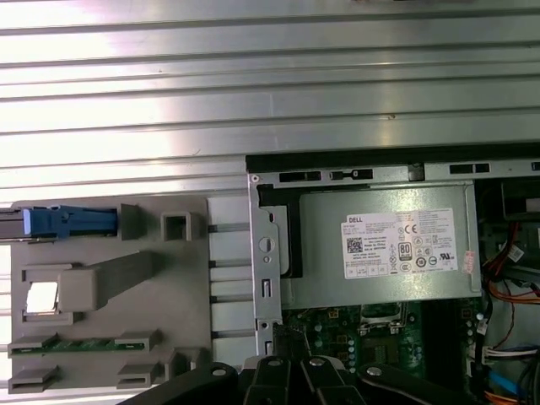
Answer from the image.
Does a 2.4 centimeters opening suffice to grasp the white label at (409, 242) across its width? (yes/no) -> No.
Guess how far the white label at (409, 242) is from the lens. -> About 22.2 centimeters.
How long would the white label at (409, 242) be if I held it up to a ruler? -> About 7.7 centimeters.
